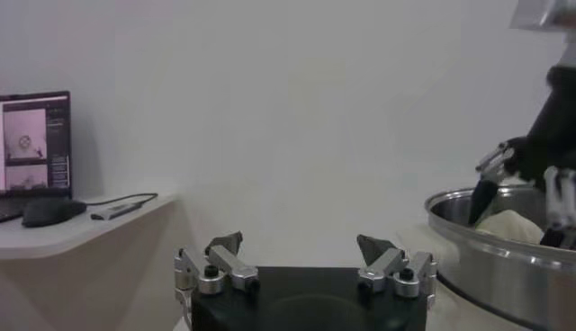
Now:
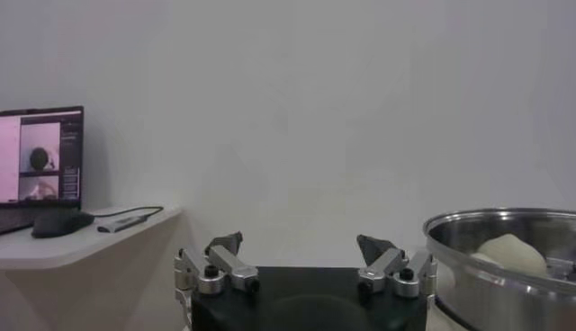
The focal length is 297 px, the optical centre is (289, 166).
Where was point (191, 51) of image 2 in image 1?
[180, 32]
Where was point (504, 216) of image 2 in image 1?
[504, 193]
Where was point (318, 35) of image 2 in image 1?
[312, 13]
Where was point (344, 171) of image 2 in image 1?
[340, 152]
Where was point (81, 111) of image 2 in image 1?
[67, 97]
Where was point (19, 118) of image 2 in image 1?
[1, 104]
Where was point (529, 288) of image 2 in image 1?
[533, 258]
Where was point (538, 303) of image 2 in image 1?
[542, 273]
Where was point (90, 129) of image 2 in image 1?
[77, 115]
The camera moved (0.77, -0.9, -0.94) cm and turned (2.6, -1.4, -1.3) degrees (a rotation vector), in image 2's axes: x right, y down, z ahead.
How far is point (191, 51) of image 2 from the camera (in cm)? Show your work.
In image 1: (180, 32)
Lens distortion: small
Without the rotation = (180, 32) rotated by (-2.6, 1.4, 1.3) degrees = (193, 47)
Parallax in y = 47 − 51 = -4 px, too small to triangulate
Estimated depth ≈ 70.4 cm
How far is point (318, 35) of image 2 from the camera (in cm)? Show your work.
In image 1: (312, 13)
Lens distortion: small
Without the rotation = (312, 13) rotated by (-2.6, 1.4, 1.3) degrees = (322, 30)
Parallax in y = 30 − 35 = -5 px, too small to triangulate
Estimated depth ≈ 66.2 cm
